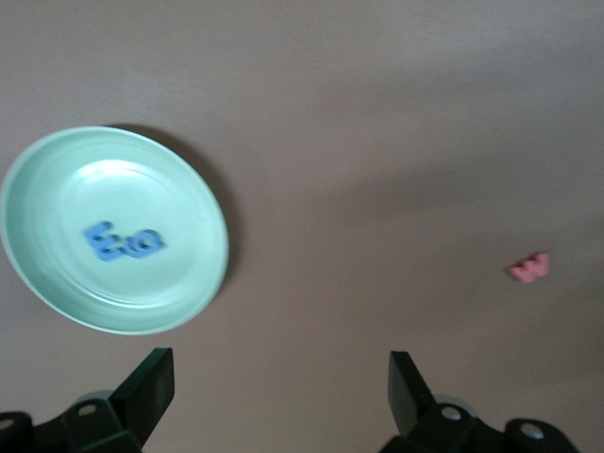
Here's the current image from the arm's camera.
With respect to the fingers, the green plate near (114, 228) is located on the left.
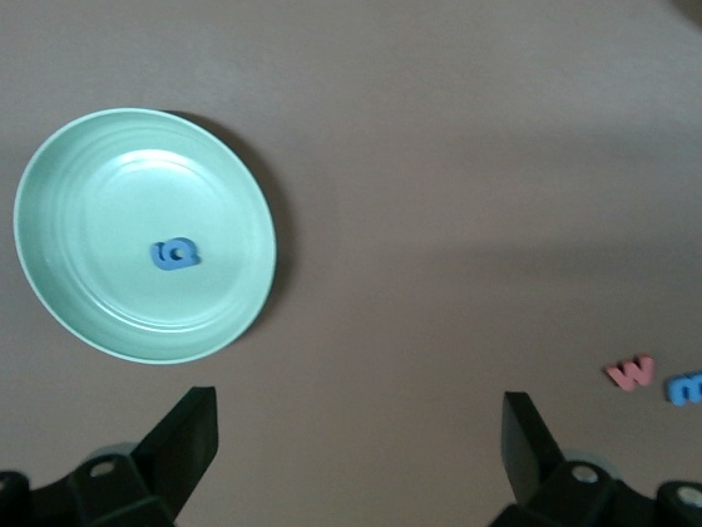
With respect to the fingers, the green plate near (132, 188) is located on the left.
